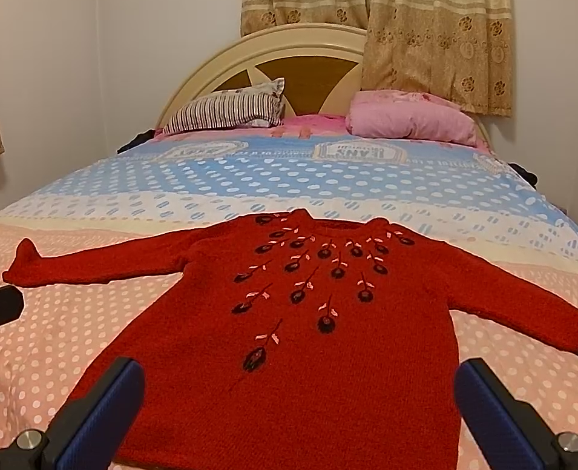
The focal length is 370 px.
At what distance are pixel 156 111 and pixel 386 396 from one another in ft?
7.477

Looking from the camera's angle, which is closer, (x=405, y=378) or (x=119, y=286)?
(x=405, y=378)

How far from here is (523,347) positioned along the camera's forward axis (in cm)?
31.2

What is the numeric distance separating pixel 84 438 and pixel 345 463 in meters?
0.210

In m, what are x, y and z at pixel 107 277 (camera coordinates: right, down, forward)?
(-0.261, 0.059, 0.487)

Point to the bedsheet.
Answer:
(234,175)

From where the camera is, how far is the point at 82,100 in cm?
202.3

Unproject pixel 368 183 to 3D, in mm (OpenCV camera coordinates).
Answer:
(187, -121, 855)

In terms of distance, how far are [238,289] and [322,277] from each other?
0.106 m

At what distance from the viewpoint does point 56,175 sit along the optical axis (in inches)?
74.87

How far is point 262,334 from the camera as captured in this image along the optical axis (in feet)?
1.179

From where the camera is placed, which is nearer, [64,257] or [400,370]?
[400,370]

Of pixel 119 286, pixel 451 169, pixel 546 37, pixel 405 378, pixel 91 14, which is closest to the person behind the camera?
pixel 405 378

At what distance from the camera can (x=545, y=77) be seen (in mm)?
1513

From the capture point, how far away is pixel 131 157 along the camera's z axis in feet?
4.234

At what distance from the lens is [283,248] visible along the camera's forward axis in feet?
1.781

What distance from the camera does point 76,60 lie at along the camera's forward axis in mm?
1893
